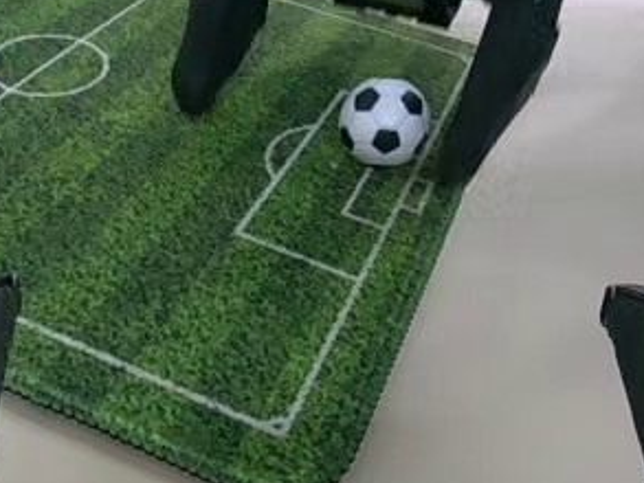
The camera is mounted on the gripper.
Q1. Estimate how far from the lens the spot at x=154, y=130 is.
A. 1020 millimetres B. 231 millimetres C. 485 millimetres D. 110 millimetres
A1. B

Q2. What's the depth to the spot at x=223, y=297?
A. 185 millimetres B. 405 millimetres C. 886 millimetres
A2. A

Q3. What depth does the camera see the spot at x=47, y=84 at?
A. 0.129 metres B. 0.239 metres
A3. B

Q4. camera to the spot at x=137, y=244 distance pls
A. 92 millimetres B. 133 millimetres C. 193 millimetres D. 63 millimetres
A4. C

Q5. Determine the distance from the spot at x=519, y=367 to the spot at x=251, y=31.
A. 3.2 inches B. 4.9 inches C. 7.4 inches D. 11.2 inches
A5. B

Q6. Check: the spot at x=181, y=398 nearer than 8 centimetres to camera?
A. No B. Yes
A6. A

